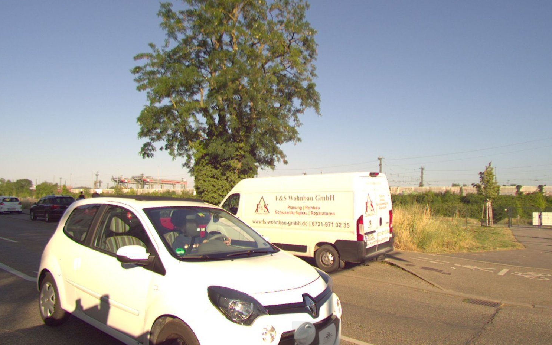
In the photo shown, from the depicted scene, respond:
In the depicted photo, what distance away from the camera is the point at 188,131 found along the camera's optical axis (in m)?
22.7

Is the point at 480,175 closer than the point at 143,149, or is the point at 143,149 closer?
the point at 143,149

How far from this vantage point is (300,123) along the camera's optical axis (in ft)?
83.0

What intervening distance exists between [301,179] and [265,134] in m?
14.6

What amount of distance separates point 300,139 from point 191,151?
7.09 m

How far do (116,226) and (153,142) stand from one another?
19053 millimetres

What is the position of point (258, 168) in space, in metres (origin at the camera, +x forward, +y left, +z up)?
(22.92, 1.09, 0.26)

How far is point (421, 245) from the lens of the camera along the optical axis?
12.9 m

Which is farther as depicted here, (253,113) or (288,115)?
(288,115)

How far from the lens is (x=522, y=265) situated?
1066cm

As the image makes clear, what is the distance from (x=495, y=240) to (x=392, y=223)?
11926 millimetres

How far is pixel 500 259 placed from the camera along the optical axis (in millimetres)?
11446

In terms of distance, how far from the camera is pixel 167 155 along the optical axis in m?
22.1

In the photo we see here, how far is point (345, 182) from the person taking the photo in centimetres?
905

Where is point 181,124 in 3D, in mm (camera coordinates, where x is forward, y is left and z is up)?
(19163, 4922, 2426)

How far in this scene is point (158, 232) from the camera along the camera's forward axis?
4969 mm

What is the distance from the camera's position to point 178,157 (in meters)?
24.7

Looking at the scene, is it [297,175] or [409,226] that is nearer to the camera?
[297,175]

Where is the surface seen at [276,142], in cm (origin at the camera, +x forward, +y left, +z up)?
(2163, 1, 169)

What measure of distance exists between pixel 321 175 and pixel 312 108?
12469 mm

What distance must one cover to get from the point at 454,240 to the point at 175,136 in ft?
59.0

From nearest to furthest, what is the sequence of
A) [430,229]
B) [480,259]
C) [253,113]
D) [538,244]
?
[480,259], [430,229], [538,244], [253,113]

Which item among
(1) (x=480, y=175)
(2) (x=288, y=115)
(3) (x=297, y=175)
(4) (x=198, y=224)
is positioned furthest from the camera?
(1) (x=480, y=175)
